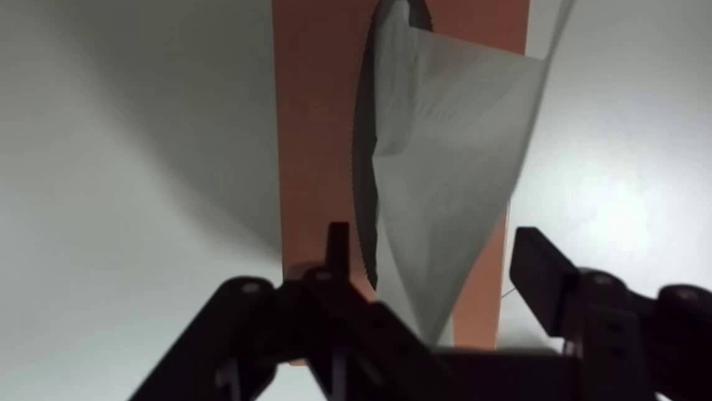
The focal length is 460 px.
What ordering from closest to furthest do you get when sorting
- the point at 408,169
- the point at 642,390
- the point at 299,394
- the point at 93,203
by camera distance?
the point at 642,390 → the point at 408,169 → the point at 93,203 → the point at 299,394

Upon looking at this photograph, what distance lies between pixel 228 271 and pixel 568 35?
1.012 feet

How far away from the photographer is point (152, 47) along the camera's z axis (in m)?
0.323

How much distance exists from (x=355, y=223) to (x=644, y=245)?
0.266 metres

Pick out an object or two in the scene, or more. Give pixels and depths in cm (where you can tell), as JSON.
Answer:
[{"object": "tissue", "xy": [454, 140]}, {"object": "box", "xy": [313, 128], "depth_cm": 21.2}]

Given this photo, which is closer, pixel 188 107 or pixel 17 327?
pixel 188 107

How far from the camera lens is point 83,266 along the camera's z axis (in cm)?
36.8

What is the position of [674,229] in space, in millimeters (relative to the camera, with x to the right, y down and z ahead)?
(247, 22, 357)

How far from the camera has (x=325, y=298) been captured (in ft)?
0.367

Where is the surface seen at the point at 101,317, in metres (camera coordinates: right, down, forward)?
(-0.212, 0.097, 0.380)

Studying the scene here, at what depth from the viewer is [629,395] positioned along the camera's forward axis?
75 millimetres

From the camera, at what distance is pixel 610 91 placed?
329mm

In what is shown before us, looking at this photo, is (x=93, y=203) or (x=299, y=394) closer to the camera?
(x=93, y=203)

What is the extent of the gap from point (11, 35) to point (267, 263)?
0.245 metres

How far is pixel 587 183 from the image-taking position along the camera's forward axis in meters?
0.347

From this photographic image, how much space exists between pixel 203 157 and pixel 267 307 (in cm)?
25.7

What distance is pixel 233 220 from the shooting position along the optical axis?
0.357 meters

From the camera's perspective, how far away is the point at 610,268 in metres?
0.366
